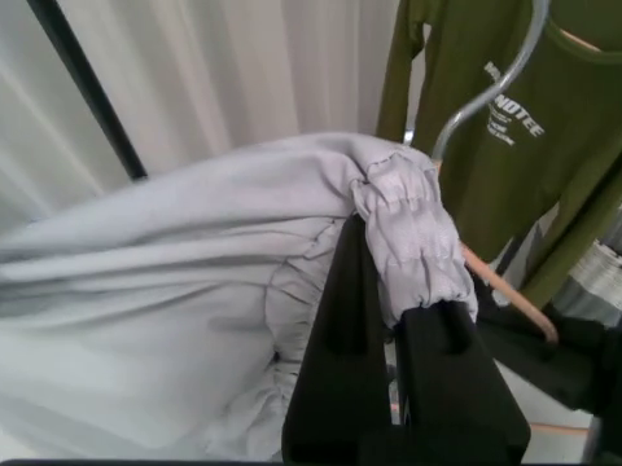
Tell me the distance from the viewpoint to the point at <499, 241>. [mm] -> 787 millimeters.
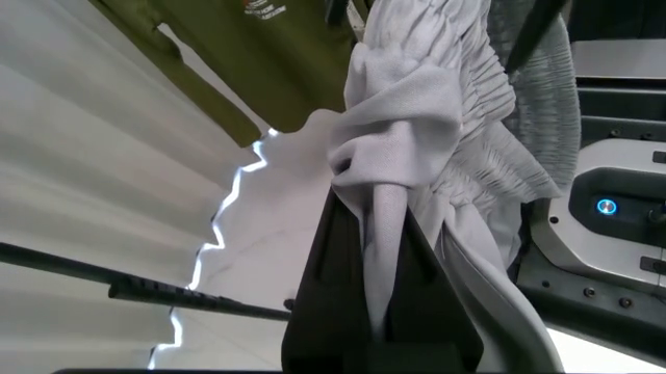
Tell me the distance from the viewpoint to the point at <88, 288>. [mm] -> 1114 millimeters.
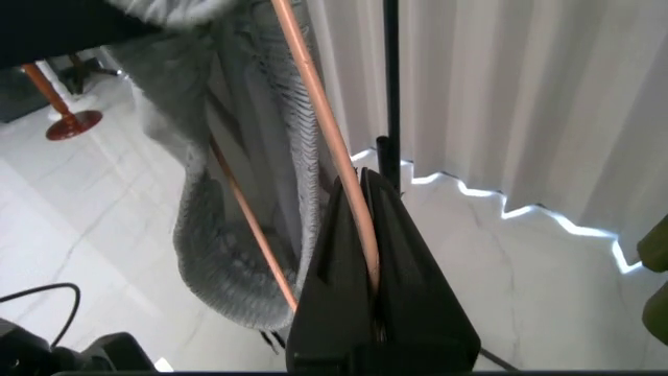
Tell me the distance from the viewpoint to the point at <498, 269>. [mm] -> 1200 millimeters.
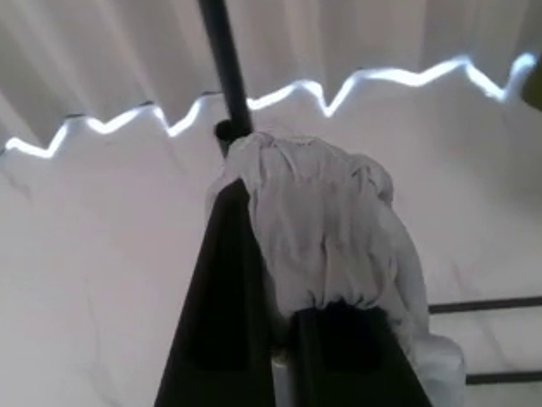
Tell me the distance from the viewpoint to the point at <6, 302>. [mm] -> 1319 millimeters.
